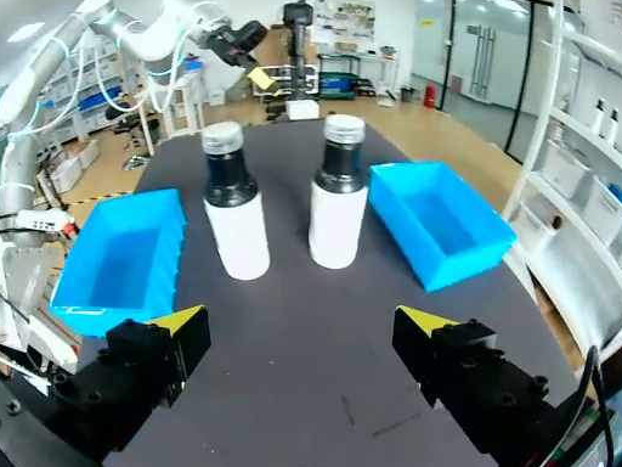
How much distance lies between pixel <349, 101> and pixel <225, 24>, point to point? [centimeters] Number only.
372

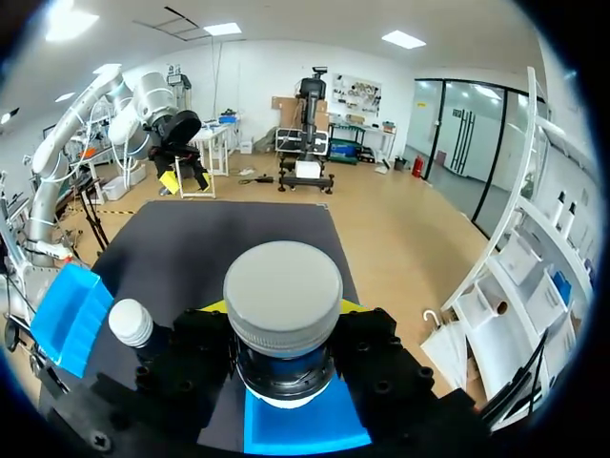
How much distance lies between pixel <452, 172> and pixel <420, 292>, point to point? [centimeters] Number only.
279

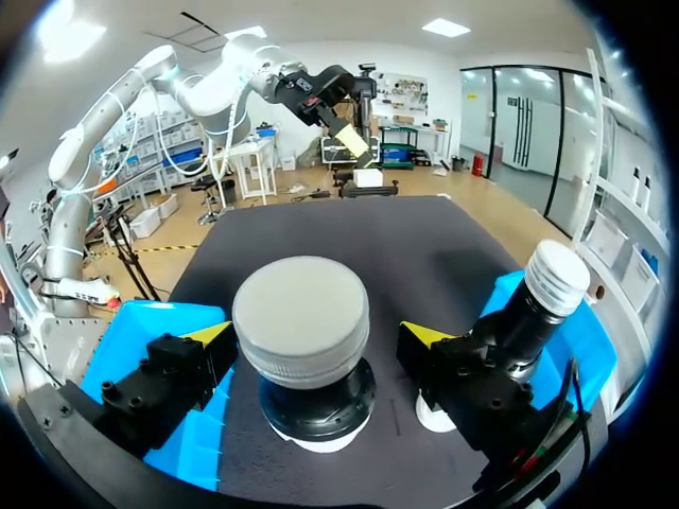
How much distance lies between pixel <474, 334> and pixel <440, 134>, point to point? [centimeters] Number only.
485

